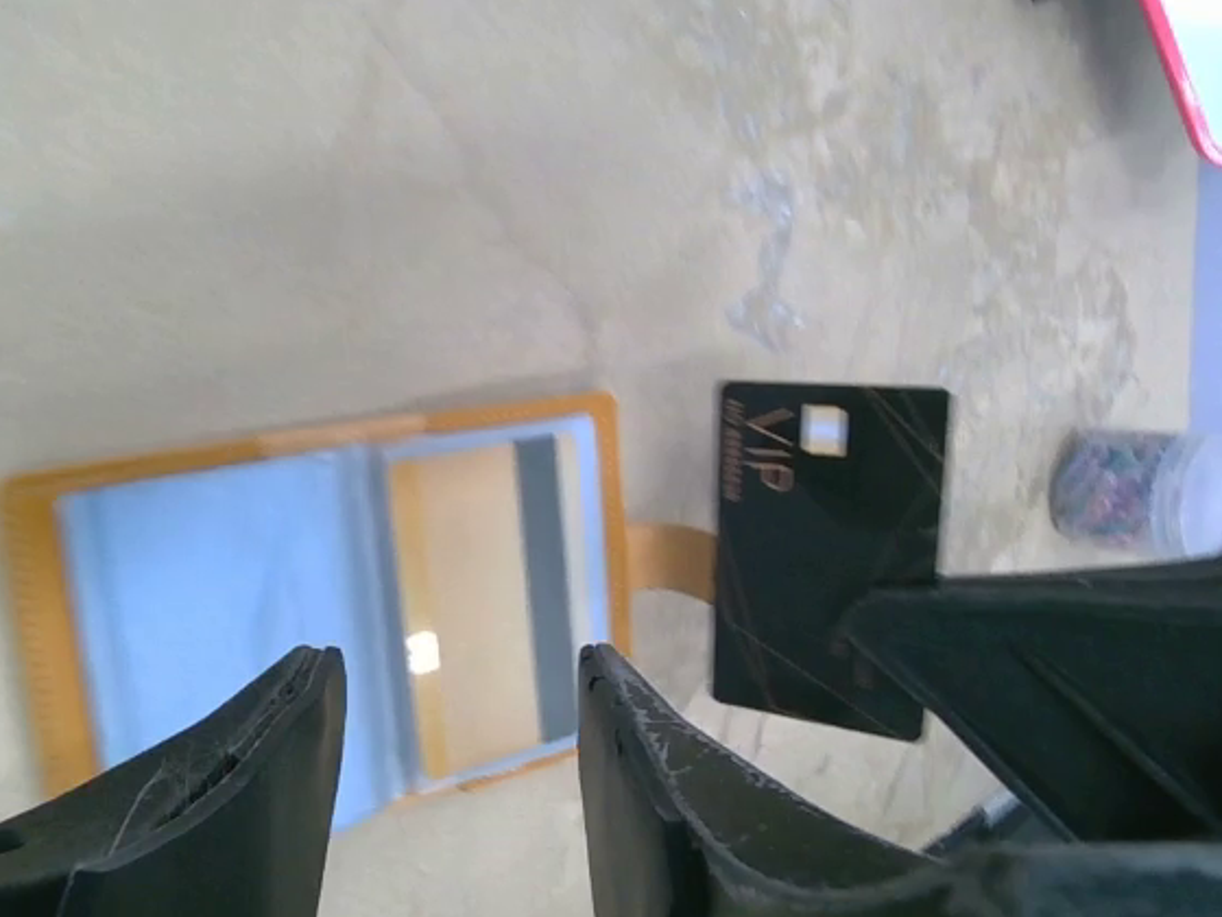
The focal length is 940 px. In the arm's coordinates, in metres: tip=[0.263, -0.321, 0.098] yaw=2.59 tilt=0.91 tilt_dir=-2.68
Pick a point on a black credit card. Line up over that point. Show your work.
Black credit card: pixel (830, 555)
Going straight down, the gripper lands at: (266, 587)
Error right in the picture: about 0.112 m
Error up in the picture: about 0.007 m
Picture right, in the arm's axes = (cos(yaw), sin(yaw)) = (cos(2.59), sin(2.59)) = (-0.852, 0.524)
Picture up, in the arm's axes = (-sin(yaw), cos(yaw)) = (-0.524, -0.852)
Move = error right * picture right + error up * picture up = 0.112 * (-0.852, 0.524) + 0.007 * (-0.524, -0.852) = (-0.099, 0.053) m
Goal = tip + move = (0.263, -0.321) + (-0.099, 0.053) = (0.164, -0.268) m
Distance to move = sqrt((-0.099)^2 + 0.053^2) = 0.112 m
Lined up before the move (within 0.02 m)? 0.112 >= 0.02, so no
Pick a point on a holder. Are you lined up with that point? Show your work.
Holder: pixel (459, 686)
Going straight down, the gripper lands at: (266, 587)
Error right in the picture: about 0.056 m
Error up in the picture: about -0.035 m
Picture right, in the arm's axes = (cos(yaw), sin(yaw)) = (cos(2.59), sin(2.59)) = (-0.852, 0.524)
Picture up, in the arm's axes = (-sin(yaw), cos(yaw)) = (-0.524, -0.852)
Move = error right * picture right + error up * picture up = 0.056 * (-0.852, 0.524) + (-0.035) * (-0.524, -0.852) = (-0.029, 0.059) m
Goal = tip + move = (0.263, -0.321) + (-0.029, 0.059) = (0.234, -0.262) m
Distance to move = sqrt((-0.029)^2 + 0.059^2) = 0.066 m
Lined up (within 0.02 m)? 0.066 >= 0.02, so no
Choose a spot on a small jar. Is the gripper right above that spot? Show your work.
Small jar: pixel (1140, 483)
Going straight down, the gripper lands at: (266, 587)
Error right in the picture: about 0.392 m
Error up in the picture: about 0.012 m
Picture right, in the arm's axes = (cos(yaw), sin(yaw)) = (cos(2.59), sin(2.59)) = (-0.852, 0.524)
Picture up, in the arm's axes = (-sin(yaw), cos(yaw)) = (-0.524, -0.852)
Move = error right * picture right + error up * picture up = 0.392 * (-0.852, 0.524) + 0.012 * (-0.524, -0.852) = (-0.340, 0.195) m
Goal = tip + move = (0.263, -0.321) + (-0.340, 0.195) = (-0.077, -0.126) m
Distance to move = sqrt((-0.340)^2 + 0.195^2) = 0.392 m
Lined up (within 0.02 m)? 0.392 >= 0.02, so no
